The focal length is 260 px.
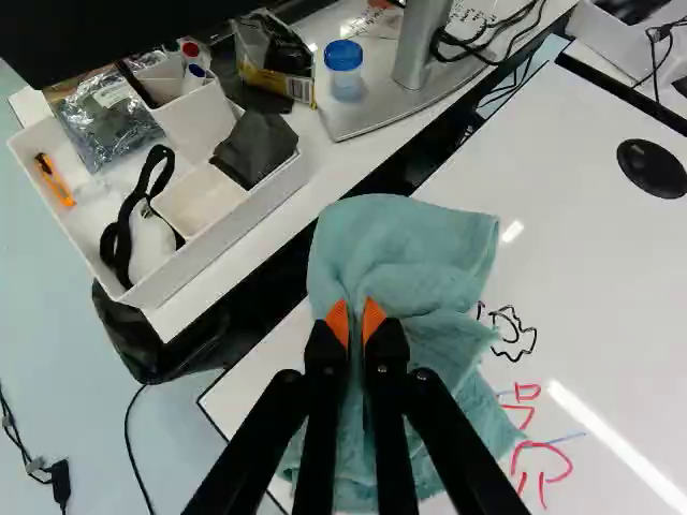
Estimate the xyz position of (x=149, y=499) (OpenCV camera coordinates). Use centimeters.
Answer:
(-64.3, 73.9, 77.8)

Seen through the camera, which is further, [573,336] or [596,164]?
[596,164]

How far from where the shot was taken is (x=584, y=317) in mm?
227

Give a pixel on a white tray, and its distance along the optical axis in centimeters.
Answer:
(237, 221), 28.8 centimeters

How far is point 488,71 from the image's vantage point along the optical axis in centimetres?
43.0

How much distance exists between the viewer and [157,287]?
25.9cm

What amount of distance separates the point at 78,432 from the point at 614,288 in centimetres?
144.3

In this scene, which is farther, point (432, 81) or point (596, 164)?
point (432, 81)

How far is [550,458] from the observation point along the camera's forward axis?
0.610ft

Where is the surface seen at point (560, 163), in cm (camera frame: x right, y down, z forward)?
(24.1, -11.9, 29.3)

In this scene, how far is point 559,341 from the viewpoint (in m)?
0.22

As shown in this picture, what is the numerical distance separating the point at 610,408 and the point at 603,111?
0.37 m

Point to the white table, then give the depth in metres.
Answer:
(602, 258), 0.248 metres

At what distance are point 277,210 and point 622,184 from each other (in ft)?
1.33

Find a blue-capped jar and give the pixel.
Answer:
(344, 71)

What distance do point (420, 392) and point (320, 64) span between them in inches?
20.34

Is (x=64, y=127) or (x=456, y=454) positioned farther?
(x=64, y=127)

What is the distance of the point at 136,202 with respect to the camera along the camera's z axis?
12.31 inches

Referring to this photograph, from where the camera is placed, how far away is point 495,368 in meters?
0.21

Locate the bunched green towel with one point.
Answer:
[402, 258]

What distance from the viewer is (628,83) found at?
0.34m
